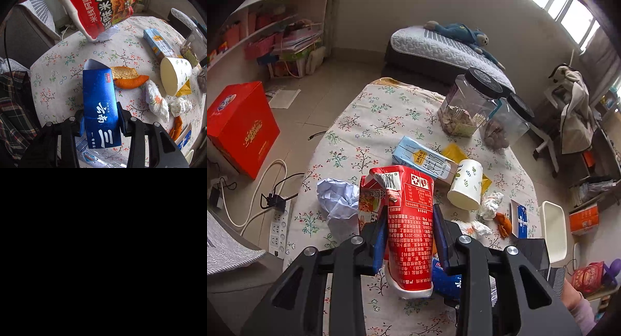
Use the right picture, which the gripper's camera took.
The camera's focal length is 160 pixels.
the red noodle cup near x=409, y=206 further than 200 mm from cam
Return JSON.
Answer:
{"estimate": false}
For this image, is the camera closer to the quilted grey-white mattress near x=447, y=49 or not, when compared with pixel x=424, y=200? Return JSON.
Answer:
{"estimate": false}
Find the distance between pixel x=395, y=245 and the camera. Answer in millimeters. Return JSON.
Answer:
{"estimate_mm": 90}
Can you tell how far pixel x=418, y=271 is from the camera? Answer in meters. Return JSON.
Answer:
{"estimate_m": 0.087}
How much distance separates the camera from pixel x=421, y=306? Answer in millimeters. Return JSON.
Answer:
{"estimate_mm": 193}
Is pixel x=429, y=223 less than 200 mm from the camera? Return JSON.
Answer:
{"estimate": true}
